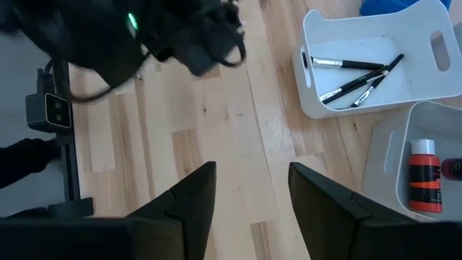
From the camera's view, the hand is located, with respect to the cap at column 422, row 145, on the left.
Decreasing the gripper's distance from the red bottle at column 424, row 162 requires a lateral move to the right.
